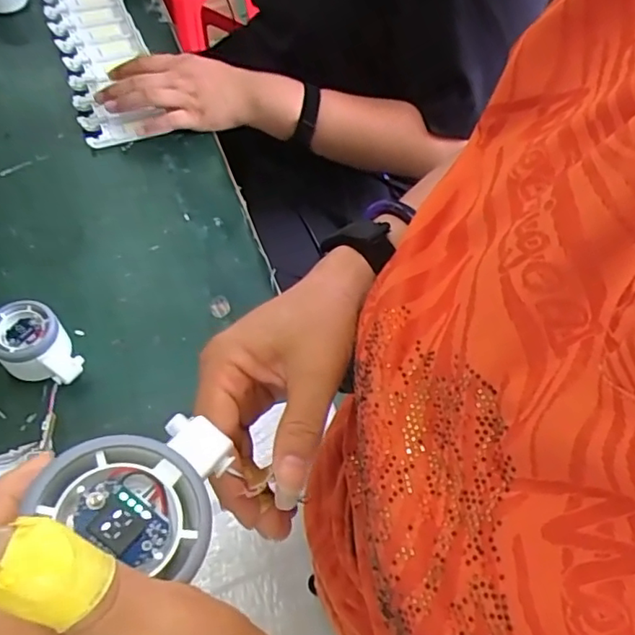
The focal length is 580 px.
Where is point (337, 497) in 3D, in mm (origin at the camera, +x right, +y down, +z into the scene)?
(13, 114, 364)

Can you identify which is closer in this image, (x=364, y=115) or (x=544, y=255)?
(x=544, y=255)

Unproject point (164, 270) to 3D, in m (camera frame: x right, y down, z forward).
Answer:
(-0.161, -0.049, 0.615)

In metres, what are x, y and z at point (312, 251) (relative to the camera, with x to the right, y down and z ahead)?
(-0.007, -0.094, 0.823)

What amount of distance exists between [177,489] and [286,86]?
60.4 cm

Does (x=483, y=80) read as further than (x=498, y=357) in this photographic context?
Yes

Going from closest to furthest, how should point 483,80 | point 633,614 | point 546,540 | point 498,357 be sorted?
point 633,614, point 546,540, point 498,357, point 483,80

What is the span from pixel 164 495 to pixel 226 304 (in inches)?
15.99

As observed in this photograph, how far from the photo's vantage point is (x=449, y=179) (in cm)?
26.6

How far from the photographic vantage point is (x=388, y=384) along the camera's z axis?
0.771 ft

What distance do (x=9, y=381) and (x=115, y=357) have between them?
0.094 m

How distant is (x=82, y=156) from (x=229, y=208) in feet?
0.620

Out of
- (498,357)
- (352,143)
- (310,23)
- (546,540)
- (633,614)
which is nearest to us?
(633,614)

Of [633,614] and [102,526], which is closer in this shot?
[633,614]

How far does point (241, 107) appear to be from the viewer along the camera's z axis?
706mm

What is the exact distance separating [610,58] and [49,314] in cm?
47.9

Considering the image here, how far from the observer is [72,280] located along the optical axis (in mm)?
600

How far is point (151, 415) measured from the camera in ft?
1.739

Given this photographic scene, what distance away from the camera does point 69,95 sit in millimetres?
723

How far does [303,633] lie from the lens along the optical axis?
1.430ft

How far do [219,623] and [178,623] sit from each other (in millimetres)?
14

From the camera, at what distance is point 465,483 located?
0.209 meters

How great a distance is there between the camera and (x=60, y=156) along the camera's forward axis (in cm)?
68.6
